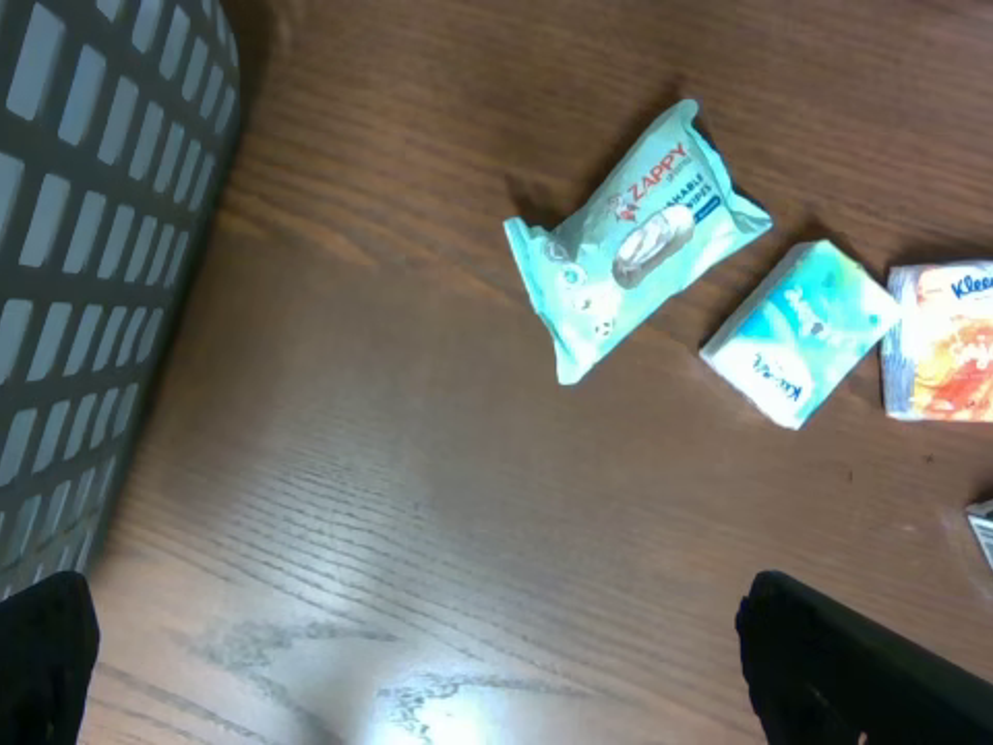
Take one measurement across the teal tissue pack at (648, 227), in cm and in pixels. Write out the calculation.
Real size ~ 10.3 cm
Opposite edges: (535, 306), (727, 173)
Size in the image = sqrt((727 - 535)**2 + (306 - 173)**2) = 234 px
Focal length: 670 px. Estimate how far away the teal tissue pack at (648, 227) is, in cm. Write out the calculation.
Depth = focal length * real size / size in the image = 670 * 10.3 / 234 = 29.5 cm
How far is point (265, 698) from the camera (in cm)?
35.8
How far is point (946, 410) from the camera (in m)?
0.299
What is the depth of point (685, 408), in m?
0.335
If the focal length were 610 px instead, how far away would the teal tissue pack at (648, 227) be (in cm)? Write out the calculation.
Depth = focal length * real size / size in the image = 610 * 10.3 / 234 = 26.9 cm
